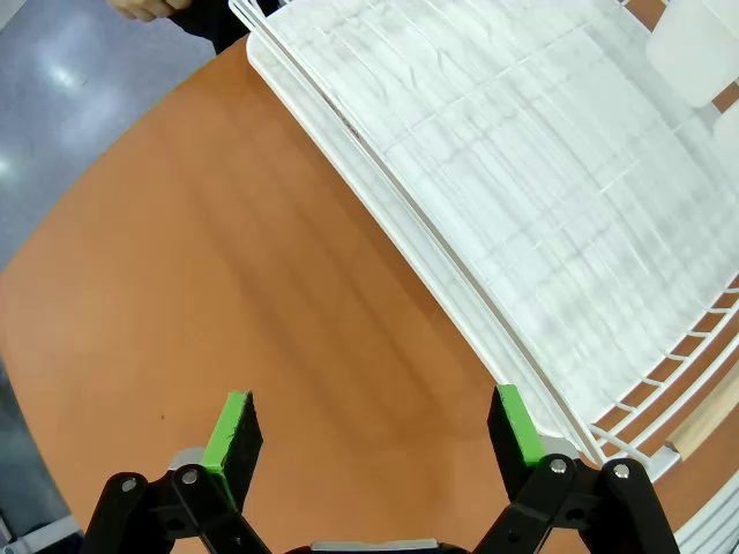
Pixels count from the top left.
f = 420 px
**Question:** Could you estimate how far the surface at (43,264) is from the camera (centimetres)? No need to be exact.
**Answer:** 36

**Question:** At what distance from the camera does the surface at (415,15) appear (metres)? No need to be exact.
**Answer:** 0.33

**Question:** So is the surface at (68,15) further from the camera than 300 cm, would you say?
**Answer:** no

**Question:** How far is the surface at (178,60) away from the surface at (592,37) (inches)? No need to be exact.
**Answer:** 53

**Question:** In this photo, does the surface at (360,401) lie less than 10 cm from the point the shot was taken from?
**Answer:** no

